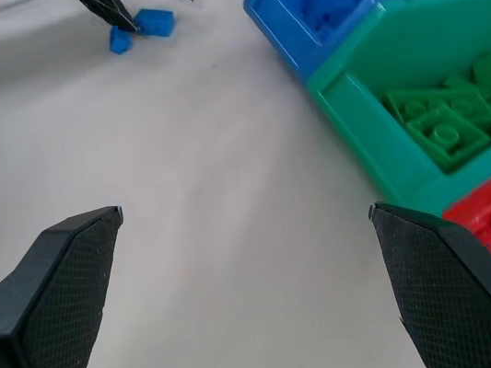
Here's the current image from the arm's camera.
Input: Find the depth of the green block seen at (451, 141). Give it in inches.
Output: 7.7 inches.
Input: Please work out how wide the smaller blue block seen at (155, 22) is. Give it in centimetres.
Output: 2.2 centimetres.
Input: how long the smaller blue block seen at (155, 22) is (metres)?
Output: 0.034 metres.
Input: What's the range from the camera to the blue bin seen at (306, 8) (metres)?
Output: 0.307 metres.
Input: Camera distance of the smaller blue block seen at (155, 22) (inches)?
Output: 12.4 inches.
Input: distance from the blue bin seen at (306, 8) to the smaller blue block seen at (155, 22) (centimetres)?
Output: 13.0 centimetres.
